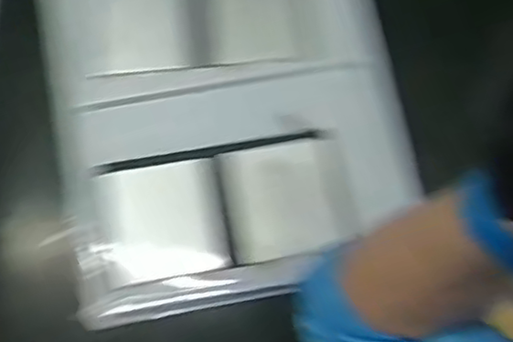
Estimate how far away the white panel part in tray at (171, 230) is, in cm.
50.7
